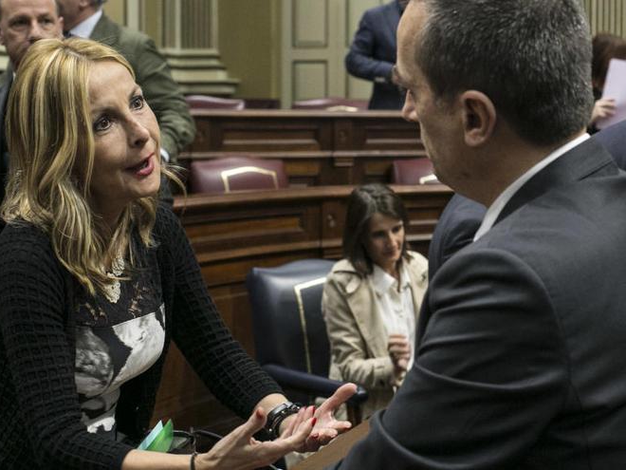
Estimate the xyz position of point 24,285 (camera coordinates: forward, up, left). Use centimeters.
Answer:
(171, -7, 43)

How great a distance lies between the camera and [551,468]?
1031 mm

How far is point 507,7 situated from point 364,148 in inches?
211

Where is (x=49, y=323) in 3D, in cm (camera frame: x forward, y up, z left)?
(170, -13, 39)

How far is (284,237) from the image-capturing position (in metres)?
4.54

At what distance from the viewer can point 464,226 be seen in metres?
1.58

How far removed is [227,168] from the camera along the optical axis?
205 inches

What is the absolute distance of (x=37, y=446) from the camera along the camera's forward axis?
1.68 m

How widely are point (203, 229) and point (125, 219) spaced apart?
2.30m

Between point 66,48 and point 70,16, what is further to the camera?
point 70,16

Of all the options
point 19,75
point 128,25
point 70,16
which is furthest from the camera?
point 128,25

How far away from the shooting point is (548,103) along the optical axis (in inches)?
43.4

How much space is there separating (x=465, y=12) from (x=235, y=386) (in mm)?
1041

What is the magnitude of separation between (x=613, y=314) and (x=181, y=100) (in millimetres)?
2714

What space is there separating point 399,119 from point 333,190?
1832mm

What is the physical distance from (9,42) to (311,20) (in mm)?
7614

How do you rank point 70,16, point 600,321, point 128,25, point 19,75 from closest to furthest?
point 600,321, point 19,75, point 70,16, point 128,25

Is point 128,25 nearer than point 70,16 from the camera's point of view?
No

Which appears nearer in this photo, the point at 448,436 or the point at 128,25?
the point at 448,436

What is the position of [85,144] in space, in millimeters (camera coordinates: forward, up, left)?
(1793, 139, 350)

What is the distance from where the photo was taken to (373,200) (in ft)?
11.5

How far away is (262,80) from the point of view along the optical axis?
10799 millimetres

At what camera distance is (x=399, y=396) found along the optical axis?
42.2 inches
